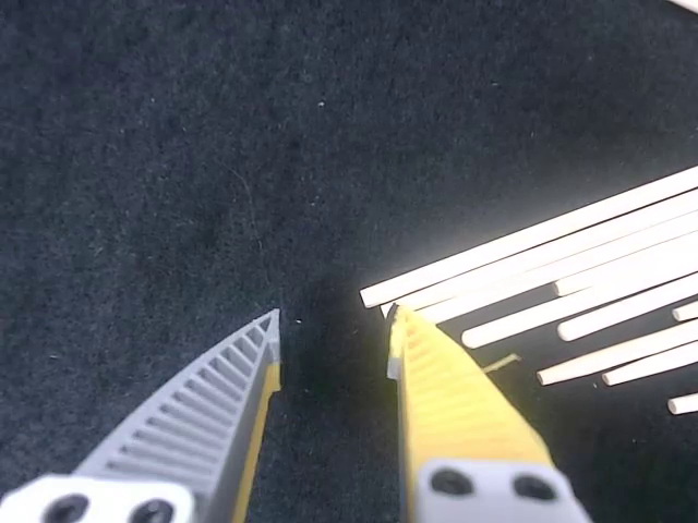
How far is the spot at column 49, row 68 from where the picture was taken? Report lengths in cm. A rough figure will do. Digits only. 14
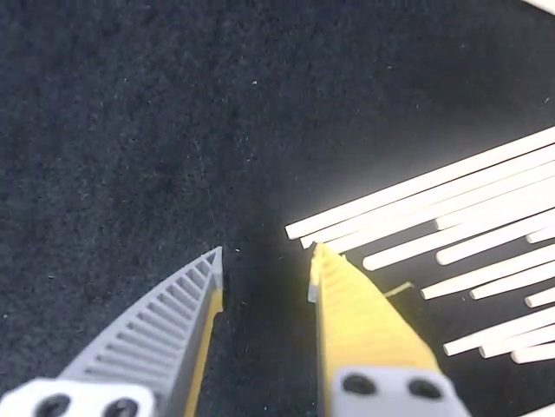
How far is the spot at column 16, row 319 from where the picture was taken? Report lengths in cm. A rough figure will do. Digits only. 14
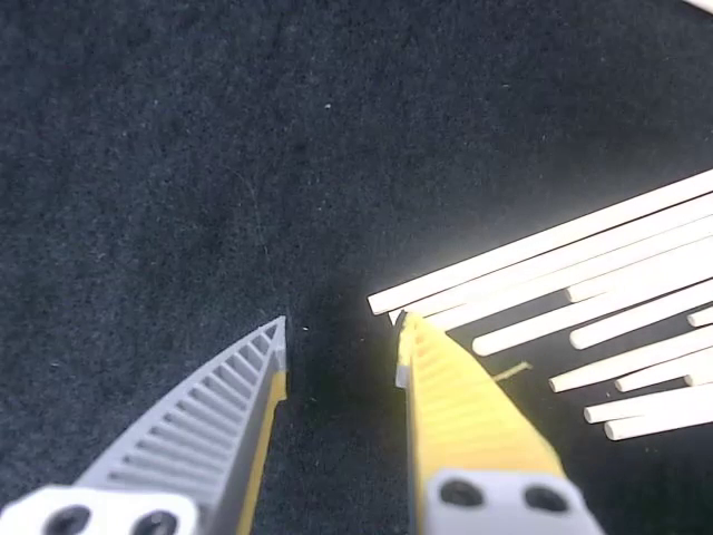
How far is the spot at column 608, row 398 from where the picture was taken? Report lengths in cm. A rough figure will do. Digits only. 15
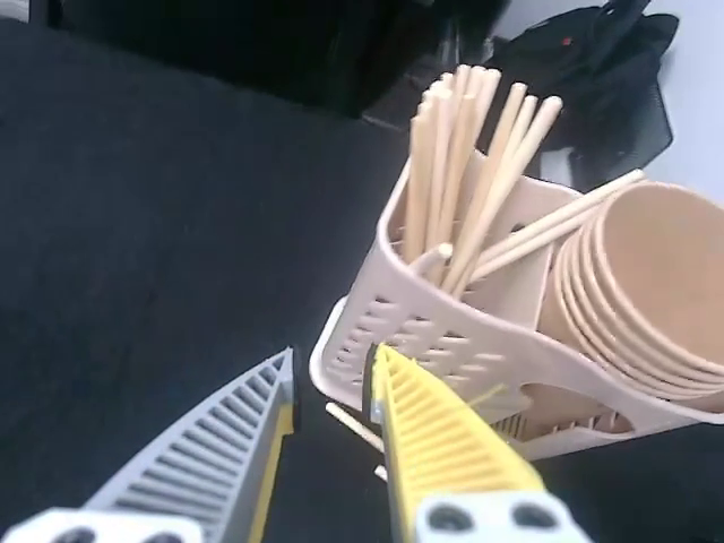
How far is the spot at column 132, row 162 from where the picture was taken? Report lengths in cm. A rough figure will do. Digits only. 36
